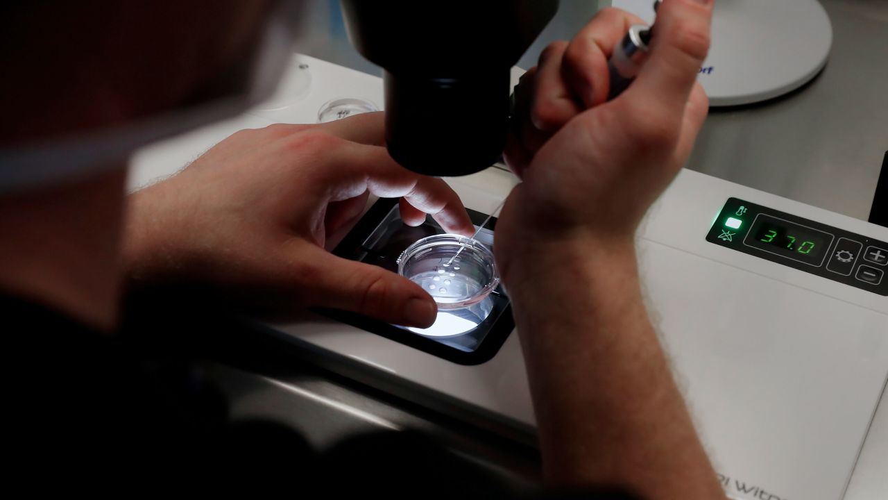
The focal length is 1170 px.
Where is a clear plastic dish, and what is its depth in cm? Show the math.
Position in the image: (450, 269)
Endpoints: (398, 257), (498, 282)
Span in pixels = sqrt((498 - 398)**2 + (282 - 257)**2) = 103 px
True span ~ 5.3 cm
Distance from the camera = focal length * true span / span in pixels = 1170 * 5.3 / 103 = 60.2 cm
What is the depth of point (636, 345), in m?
0.51
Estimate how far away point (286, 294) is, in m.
0.55
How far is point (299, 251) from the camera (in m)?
0.56
